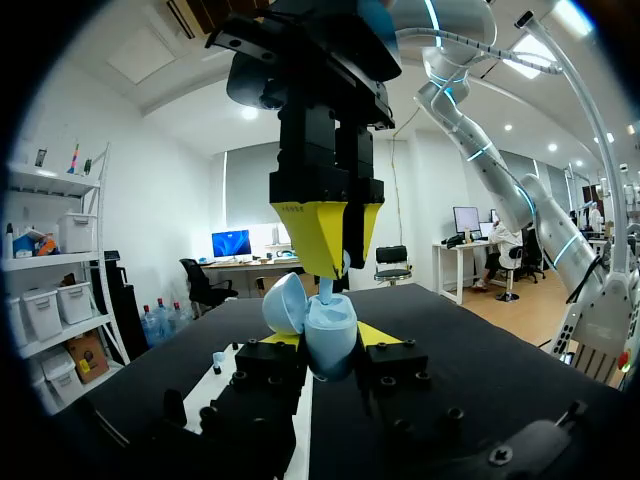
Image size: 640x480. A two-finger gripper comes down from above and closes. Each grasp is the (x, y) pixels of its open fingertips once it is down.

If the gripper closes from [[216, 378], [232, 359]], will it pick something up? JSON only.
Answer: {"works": true}

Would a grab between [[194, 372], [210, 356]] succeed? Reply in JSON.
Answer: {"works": false, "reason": "misses"}

